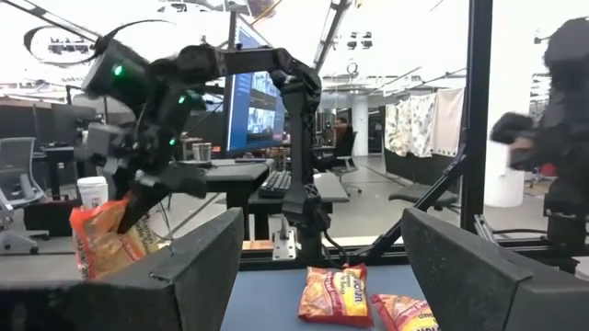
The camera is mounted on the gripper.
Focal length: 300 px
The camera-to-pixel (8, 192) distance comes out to 2733 millimetres.
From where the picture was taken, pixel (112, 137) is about 375 millimetres away.
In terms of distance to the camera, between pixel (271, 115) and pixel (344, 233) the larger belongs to pixel (344, 233).
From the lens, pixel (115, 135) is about 376 millimetres away.
